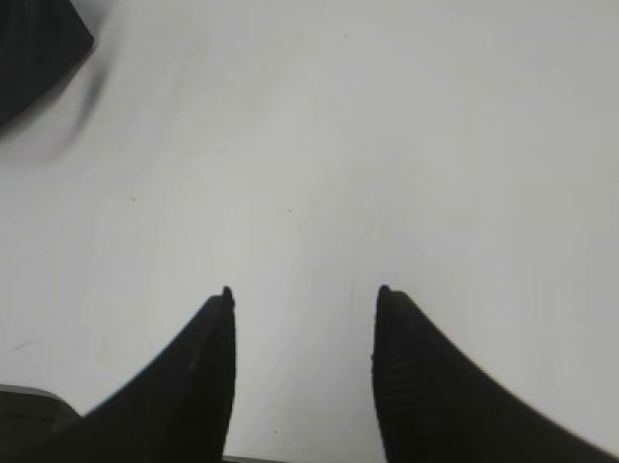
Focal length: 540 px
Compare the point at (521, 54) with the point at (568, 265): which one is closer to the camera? The point at (568, 265).
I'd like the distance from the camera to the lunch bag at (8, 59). 14.5 inches.
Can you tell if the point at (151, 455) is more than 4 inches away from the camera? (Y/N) N.
